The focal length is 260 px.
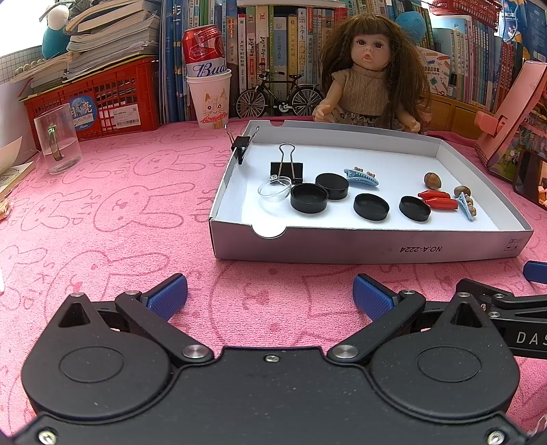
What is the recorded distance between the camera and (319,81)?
0.449 metres

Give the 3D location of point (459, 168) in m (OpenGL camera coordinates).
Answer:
(0.266, 0.066, -0.286)

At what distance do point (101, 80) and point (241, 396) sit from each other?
557 mm

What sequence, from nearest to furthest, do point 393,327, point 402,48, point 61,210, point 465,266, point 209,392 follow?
1. point 209,392
2. point 393,327
3. point 465,266
4. point 61,210
5. point 402,48

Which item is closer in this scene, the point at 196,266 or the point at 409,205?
the point at 196,266

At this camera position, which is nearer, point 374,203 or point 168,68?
point 374,203

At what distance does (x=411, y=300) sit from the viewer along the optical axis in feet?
0.277

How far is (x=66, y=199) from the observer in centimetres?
24.3

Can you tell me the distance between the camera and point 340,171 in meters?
0.288

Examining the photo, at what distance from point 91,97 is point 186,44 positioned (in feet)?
0.815

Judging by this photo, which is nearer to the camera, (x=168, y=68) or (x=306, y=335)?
(x=306, y=335)

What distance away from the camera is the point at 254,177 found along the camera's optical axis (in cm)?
26.7

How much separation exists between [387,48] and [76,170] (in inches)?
20.79

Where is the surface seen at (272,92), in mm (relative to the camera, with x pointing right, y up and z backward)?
(2, 237, -455)

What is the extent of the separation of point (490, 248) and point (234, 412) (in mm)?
233

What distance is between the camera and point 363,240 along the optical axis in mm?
158

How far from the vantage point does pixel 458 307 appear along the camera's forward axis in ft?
0.235

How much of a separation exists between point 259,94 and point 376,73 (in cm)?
22.0

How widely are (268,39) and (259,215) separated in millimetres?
391

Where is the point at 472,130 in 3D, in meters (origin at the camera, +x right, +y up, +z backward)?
(0.472, 0.199, -0.438)

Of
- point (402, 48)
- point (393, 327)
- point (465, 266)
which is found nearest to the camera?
point (393, 327)

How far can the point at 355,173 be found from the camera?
257mm

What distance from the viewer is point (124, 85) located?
0.385 m
